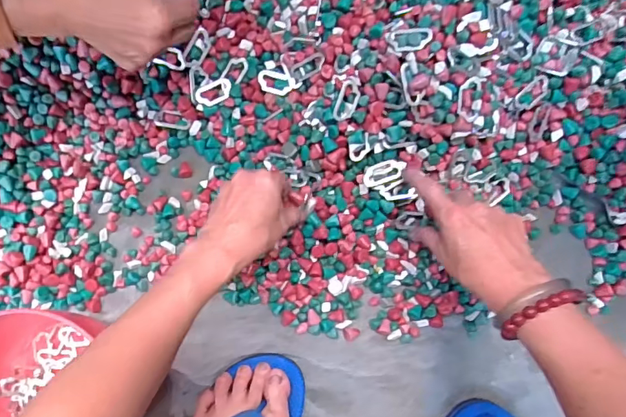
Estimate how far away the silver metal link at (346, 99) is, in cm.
46.6
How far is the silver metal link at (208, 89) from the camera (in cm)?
50.0
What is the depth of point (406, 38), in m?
0.436
